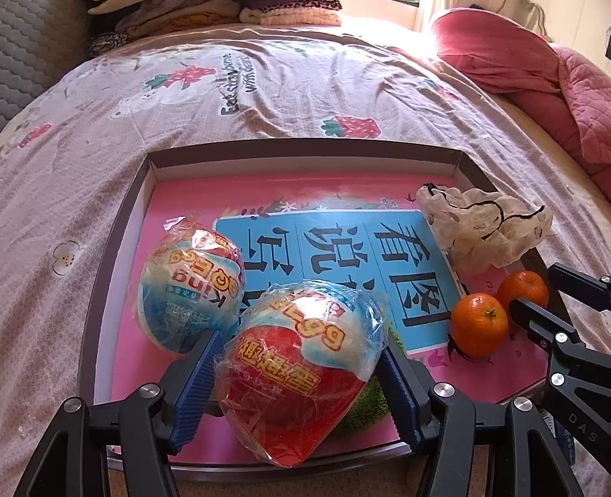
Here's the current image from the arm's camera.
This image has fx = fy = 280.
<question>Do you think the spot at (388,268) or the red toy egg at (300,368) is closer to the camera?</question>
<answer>the red toy egg at (300,368)</answer>
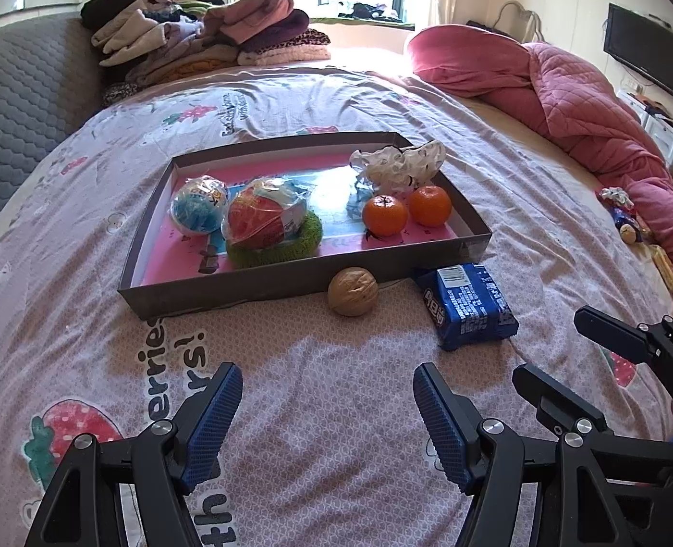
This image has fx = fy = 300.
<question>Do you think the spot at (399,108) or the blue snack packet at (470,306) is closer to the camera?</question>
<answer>the blue snack packet at (470,306)</answer>
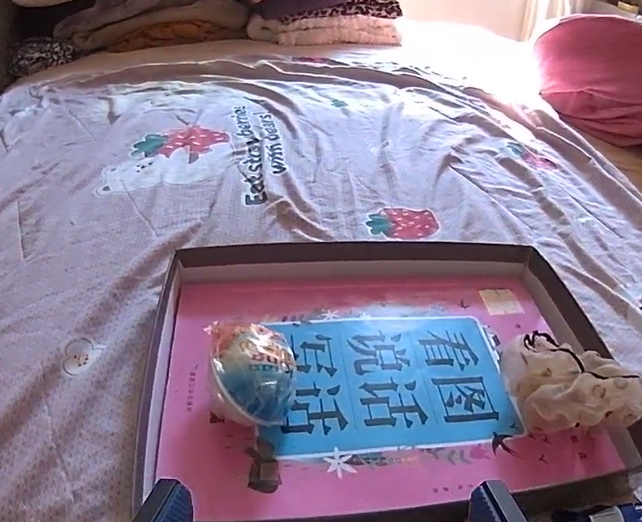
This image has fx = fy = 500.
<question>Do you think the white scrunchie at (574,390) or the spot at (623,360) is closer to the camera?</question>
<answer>the white scrunchie at (574,390)</answer>
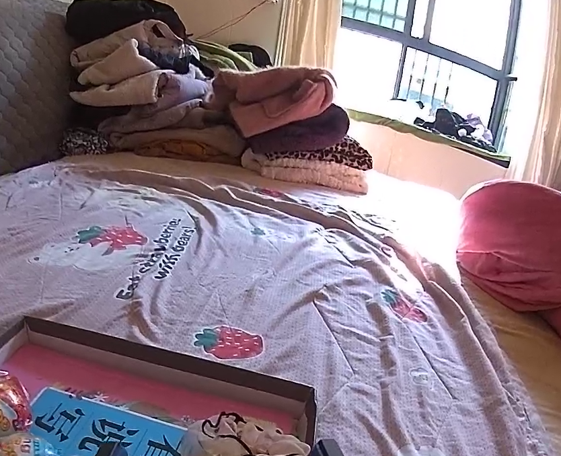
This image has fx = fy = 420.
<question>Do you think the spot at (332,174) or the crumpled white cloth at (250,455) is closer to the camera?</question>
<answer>the crumpled white cloth at (250,455)</answer>
